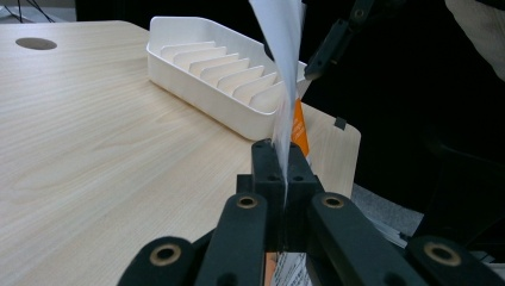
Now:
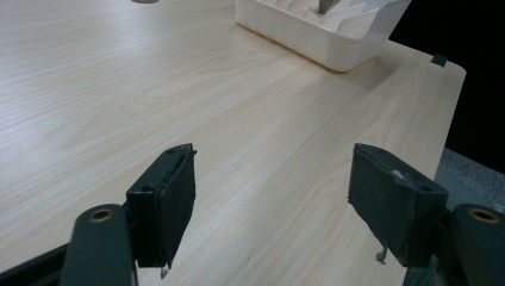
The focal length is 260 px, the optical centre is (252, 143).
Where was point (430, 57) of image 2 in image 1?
[333, 120]
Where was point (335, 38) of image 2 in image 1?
[247, 111]
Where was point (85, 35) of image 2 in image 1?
out of view
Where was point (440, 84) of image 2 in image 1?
[342, 148]
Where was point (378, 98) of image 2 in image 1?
hidden
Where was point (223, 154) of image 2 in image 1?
[114, 267]
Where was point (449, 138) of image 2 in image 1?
[355, 175]
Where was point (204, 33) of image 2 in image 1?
[109, 93]
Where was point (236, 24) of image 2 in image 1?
[149, 81]
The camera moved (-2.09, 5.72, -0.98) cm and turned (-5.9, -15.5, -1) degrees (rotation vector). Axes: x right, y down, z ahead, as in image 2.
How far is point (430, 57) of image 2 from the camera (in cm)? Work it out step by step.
In image 1: (333, 120)
Lens distortion: small
With the camera's turn undone = (333, 120) rotated by (5.9, 15.5, 1) degrees = (422, 90)
Shift in y = 90 - 57 = 33 px
Pixels from centre = 90 - 143 = -53 px
Depth = (focal length * move down - pixels from centre * move ahead) / shift = (260 * 5.72 - (-53) * (-0.98)) / 33 = (1487.2 - 51.94) / 33 = 1435.26 / 33 = 43.5 cm
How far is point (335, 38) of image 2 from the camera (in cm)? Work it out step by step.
In image 1: (247, 111)
Lens distortion: small
With the camera's turn undone = (247, 111) rotated by (5.9, 15.5, 1) degrees = (320, 82)
Shift in y = 82 - 38 = 44 px
Pixels from centre = 82 - 143 = -61 px
Depth = (focal length * move down - pixels from centre * move ahead) / shift = (260 * 5.72 - (-61) * (-0.98)) / 44 = (1487.2 - 59.78) / 44 = 1427.42 / 44 = 32.4 cm
